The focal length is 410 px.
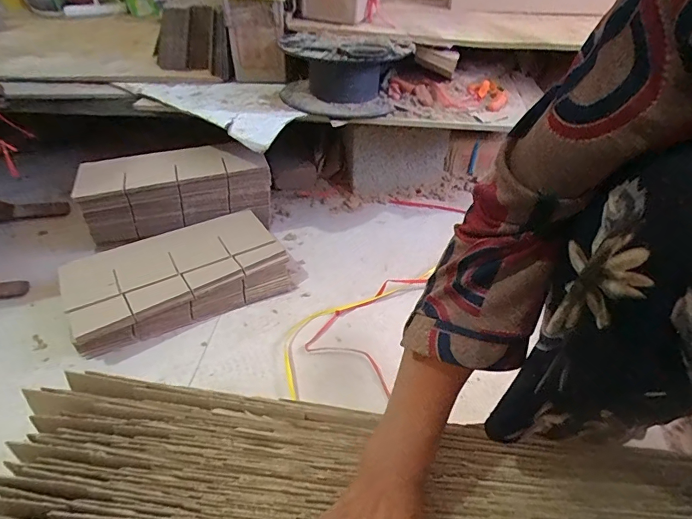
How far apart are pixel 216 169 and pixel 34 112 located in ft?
1.426

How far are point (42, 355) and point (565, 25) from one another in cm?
147.9

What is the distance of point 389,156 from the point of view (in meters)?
0.977

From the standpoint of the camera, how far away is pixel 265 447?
40.8 cm

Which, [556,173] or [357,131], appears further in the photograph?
[357,131]

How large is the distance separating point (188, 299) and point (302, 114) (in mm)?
396

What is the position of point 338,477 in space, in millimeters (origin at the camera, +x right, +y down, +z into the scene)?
(-7, 204, 386)

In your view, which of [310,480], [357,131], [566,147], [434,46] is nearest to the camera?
[566,147]

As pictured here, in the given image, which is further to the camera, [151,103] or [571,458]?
[151,103]

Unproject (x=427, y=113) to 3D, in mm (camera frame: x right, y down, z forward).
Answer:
(157, -281, 797)

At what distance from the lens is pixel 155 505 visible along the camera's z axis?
36.6cm

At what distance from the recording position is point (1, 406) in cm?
57.8

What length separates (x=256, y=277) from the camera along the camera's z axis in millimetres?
730

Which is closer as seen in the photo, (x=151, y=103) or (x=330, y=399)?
(x=330, y=399)

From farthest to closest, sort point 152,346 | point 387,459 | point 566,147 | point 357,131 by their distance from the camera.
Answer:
point 357,131, point 152,346, point 387,459, point 566,147

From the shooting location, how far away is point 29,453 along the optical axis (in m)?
0.398

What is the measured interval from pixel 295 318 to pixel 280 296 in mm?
61

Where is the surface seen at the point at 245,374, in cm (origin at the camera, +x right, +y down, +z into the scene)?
(-14.9, 17.1, 61.3)

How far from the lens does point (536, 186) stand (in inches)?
10.07

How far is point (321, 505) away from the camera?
0.368m

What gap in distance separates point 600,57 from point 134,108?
2.993 ft

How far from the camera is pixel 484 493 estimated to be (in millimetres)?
379

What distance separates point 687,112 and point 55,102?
1.061 metres
